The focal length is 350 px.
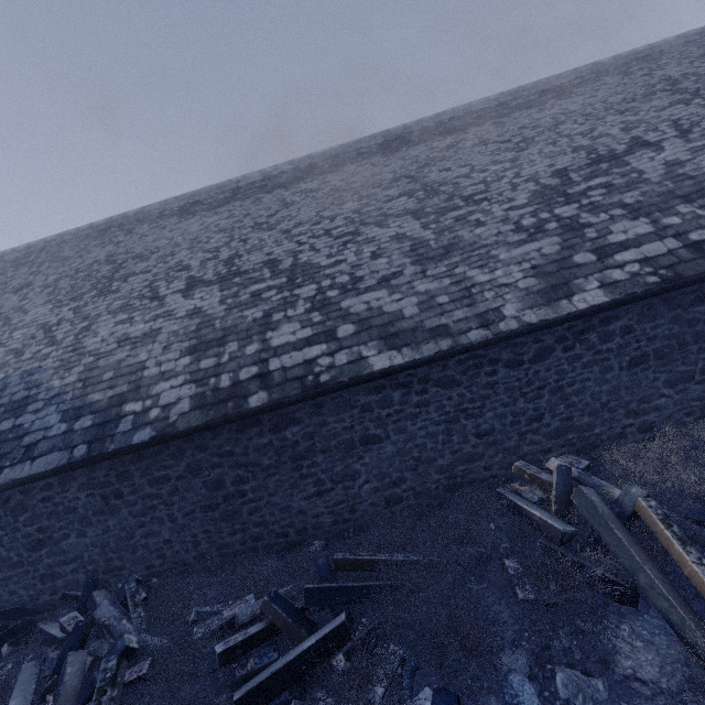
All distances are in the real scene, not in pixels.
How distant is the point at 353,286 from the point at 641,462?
5723mm

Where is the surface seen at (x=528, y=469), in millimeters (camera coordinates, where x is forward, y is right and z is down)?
(5801, 2891, 1931)

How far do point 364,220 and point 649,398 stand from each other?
6849 mm

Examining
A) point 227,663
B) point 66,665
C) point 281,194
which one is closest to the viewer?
point 227,663

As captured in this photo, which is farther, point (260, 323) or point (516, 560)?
point (260, 323)

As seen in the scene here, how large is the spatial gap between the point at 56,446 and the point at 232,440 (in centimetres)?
314

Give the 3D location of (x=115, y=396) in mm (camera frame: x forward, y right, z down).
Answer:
(6648, -4477, 821)

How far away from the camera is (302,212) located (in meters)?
9.71

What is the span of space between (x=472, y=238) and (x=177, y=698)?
846cm

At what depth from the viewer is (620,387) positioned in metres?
6.02

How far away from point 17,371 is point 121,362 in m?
2.69

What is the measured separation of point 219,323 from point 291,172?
6670 millimetres

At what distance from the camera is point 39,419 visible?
6.70m

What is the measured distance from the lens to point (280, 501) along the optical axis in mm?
6234

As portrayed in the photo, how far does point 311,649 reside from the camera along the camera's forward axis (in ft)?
13.0

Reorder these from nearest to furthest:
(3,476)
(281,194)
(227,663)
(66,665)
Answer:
(227,663)
(66,665)
(3,476)
(281,194)

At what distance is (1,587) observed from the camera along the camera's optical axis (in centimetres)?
640

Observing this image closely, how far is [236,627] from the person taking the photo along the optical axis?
4676 millimetres

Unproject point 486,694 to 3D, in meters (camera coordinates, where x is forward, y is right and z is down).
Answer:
(3.24, 1.23, 3.14)

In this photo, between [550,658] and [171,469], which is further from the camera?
[171,469]

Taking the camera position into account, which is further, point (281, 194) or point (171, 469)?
point (281, 194)

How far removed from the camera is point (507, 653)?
3691 mm

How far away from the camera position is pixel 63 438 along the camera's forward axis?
6.27m
